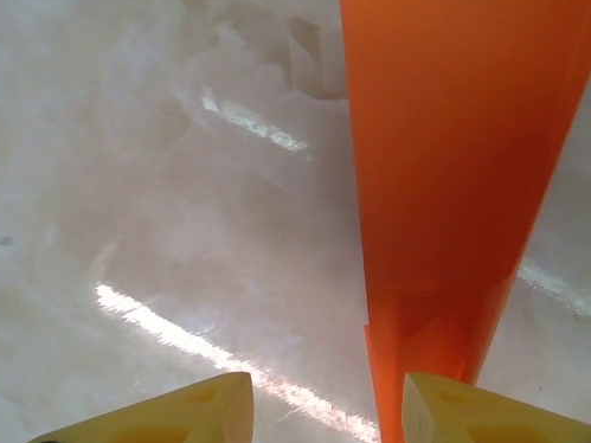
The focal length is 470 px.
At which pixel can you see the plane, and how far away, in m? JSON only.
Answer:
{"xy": [468, 142], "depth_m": 0.141}

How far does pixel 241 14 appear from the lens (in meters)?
0.142

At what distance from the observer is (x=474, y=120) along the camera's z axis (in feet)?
0.458

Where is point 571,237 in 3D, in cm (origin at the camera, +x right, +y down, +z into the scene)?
(8.6, 0.5, 13.9)

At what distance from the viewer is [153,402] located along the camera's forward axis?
78 millimetres

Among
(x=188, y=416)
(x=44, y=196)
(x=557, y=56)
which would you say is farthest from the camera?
(x=44, y=196)

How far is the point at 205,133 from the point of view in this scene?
0.148 meters

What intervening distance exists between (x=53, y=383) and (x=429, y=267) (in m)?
0.135

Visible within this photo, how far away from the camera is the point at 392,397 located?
151 millimetres

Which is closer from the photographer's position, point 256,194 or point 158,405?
point 158,405

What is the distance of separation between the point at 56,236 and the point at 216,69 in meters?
0.077

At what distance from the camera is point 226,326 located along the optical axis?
15.6 centimetres

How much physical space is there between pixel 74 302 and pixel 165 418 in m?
0.104

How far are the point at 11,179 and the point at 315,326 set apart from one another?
111mm

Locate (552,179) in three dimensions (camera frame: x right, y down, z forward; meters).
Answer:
(0.079, -0.013, 0.137)

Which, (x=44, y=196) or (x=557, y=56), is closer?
(x=557, y=56)

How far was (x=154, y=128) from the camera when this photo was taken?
150mm

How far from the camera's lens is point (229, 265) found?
0.153 metres
